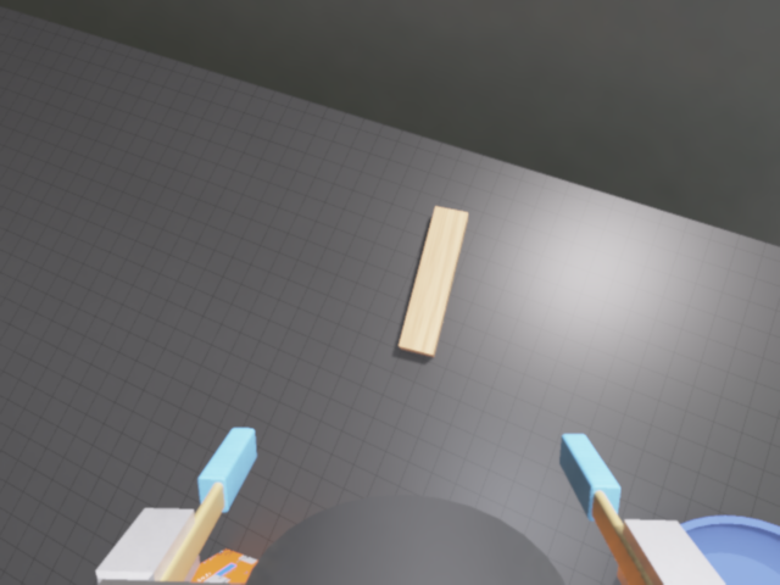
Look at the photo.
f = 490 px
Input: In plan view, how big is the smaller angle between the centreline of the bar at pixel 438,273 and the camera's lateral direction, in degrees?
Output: 75
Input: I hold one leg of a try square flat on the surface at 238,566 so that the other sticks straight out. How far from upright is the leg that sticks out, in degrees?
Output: 90
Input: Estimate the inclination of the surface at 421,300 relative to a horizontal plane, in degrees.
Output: 0
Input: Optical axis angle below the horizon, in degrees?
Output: 74
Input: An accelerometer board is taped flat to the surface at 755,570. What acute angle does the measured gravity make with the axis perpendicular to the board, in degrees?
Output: 0
